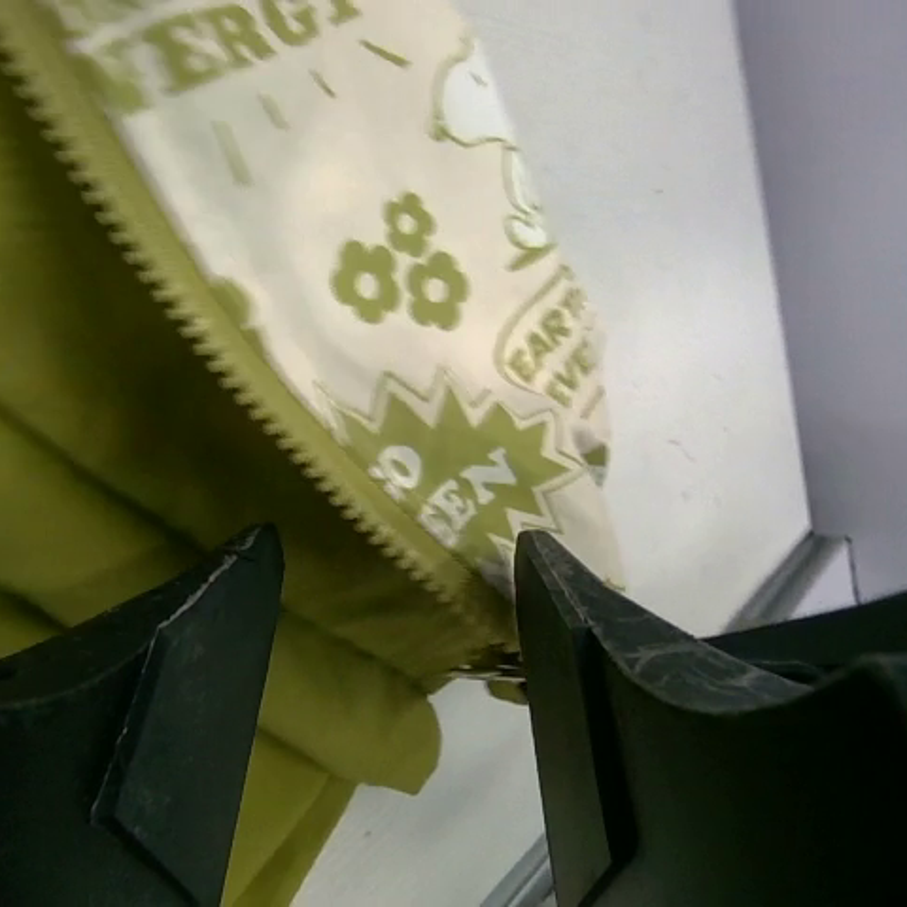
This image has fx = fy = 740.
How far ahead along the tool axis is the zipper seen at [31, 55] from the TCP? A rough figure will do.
3 centimeters
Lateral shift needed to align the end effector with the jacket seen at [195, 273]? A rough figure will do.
left: 3 centimeters
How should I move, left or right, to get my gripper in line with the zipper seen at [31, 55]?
left
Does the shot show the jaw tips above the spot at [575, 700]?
yes
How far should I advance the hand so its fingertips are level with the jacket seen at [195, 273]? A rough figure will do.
2 centimeters
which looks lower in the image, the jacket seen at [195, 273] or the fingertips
the fingertips
